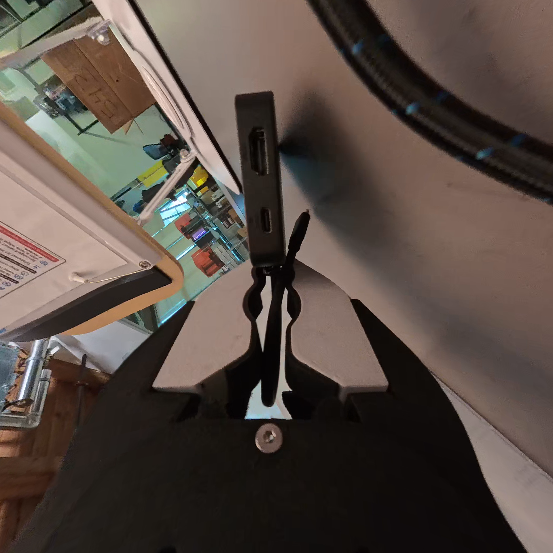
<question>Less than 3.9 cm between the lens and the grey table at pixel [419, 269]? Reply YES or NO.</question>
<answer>NO.</answer>
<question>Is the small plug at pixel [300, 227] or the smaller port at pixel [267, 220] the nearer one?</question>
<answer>The smaller port.</answer>
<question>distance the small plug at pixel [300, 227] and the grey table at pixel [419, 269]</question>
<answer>6.3 cm.</answer>
